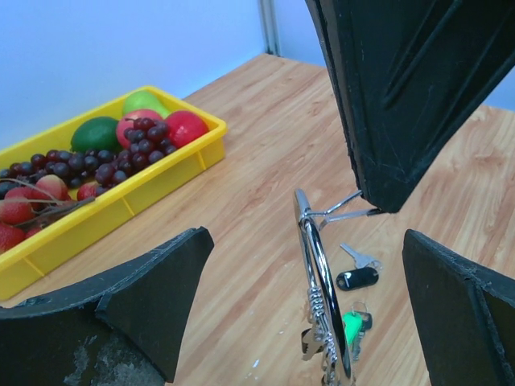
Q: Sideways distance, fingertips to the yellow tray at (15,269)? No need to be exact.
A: Just about 33 cm to the left.
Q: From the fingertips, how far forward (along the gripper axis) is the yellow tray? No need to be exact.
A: About 10 cm along the axis.
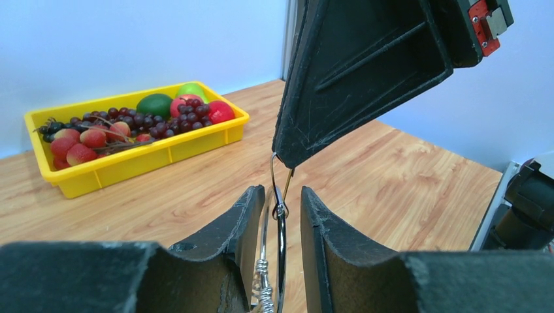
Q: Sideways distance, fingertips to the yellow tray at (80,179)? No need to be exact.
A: Just about 32 cm to the left.
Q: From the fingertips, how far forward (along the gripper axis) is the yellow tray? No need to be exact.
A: About 17 cm along the axis.
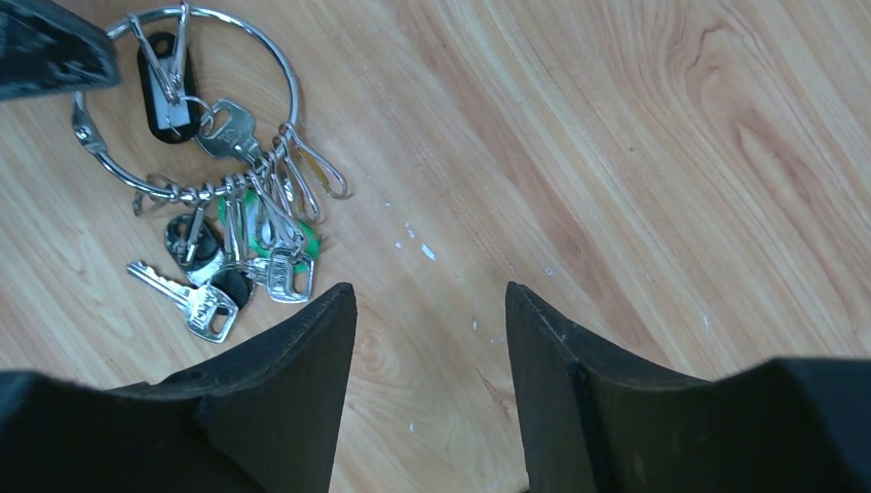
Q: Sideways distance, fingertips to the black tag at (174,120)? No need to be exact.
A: Just about 10 cm to the left.
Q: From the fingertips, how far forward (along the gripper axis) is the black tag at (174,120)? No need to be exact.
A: About 8 cm along the axis.
